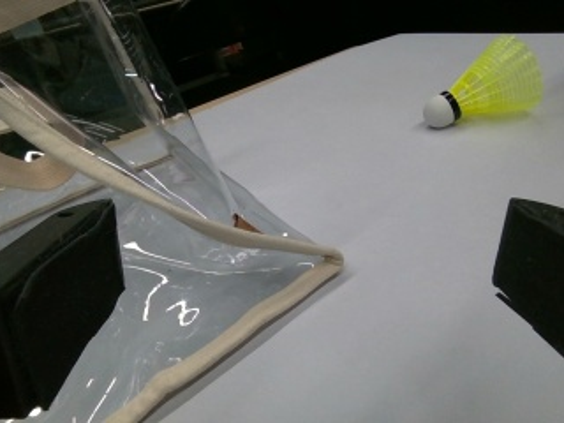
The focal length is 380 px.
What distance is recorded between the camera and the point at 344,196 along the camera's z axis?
263 millimetres

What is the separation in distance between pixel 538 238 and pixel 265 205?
20.3cm

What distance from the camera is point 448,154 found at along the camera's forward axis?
0.287 meters

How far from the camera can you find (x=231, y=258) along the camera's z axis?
0.227m

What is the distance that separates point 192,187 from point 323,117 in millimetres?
162

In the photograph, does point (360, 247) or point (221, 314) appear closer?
point (221, 314)

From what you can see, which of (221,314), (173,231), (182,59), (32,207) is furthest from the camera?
(182,59)

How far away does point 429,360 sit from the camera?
15.1 centimetres

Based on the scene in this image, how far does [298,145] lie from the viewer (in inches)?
13.65

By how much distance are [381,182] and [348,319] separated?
0.124 m

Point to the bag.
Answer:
(85,177)

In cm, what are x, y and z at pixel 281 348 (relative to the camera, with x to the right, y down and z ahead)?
(0.0, 6.0, 16.8)

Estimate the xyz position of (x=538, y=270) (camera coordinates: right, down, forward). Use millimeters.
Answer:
(54, 12, 80)

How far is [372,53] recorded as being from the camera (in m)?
0.589

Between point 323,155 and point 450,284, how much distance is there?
0.547ft

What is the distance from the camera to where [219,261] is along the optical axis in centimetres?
22.5

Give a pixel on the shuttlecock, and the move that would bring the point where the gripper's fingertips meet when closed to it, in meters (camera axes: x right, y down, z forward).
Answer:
(494, 83), offset (0.160, -0.104, 0.192)

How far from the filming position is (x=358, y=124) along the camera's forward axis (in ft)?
1.196

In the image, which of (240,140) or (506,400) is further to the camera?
(240,140)
